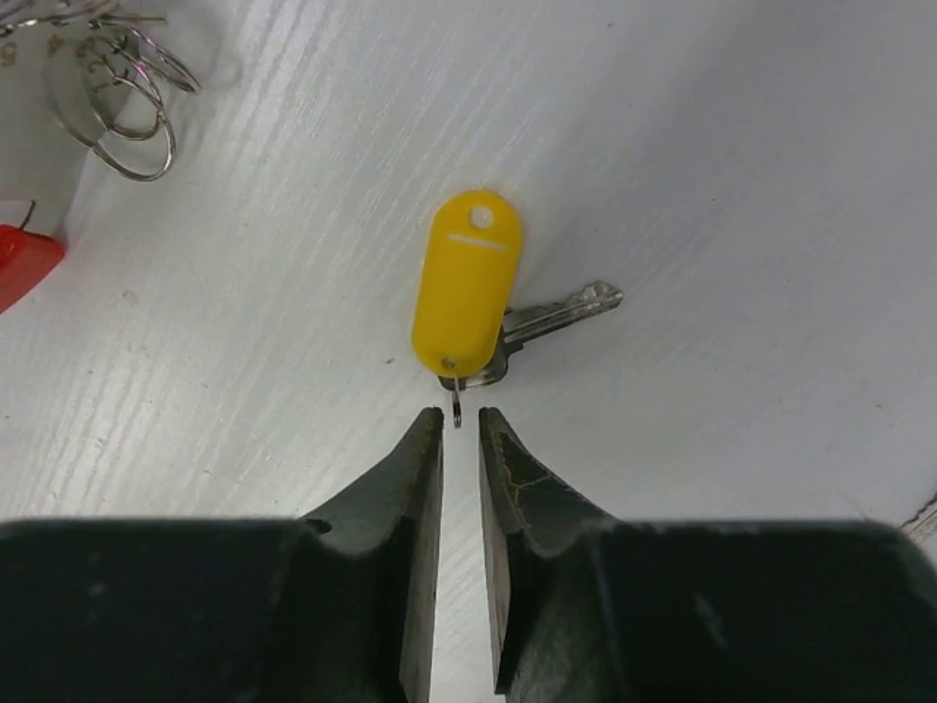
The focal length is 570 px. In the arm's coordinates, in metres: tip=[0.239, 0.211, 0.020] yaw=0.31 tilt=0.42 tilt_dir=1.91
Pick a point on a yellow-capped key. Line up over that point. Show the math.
Yellow-capped key: at (476, 233)
Spot straight below the gripper: (462, 395)
Offset right in the picture ≈ 0.003 m
Offset up in the picture ≈ 0.046 m
Picture right, in the arm's axes = (cos(yaw), sin(yaw)) = (cos(0.31), sin(0.31)) = (0.952, 0.305)
Picture up, in the arm's axes = (-sin(yaw), cos(yaw)) = (-0.305, 0.952)
Move = offset right · picture right + offset up · picture up = 0.003 · (0.952, 0.305) + 0.046 · (-0.305, 0.952) = (-0.011, 0.045) m
Target = tip + move = (0.239, 0.211) + (-0.011, 0.045) = (0.228, 0.256) m
Length of the move = √((-0.011)² + 0.045²) = 0.046 m
Lined up before the move (within 0.02 m)? 0.046 ≥ 0.02, so no
